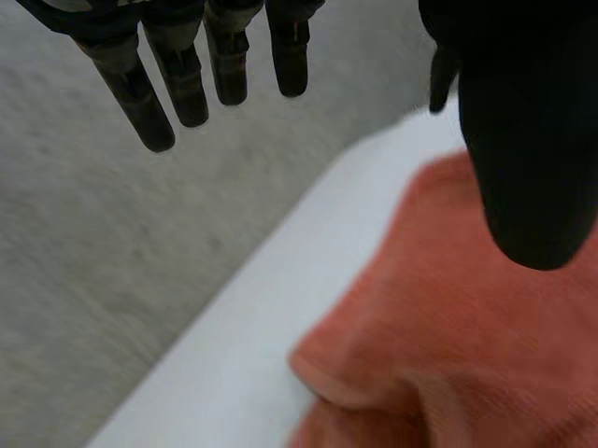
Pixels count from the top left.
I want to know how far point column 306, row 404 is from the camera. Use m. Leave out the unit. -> 0.296
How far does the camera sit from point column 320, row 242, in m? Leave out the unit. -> 0.560
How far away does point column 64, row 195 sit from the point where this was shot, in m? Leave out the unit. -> 0.546
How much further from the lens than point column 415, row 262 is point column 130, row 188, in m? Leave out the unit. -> 0.298
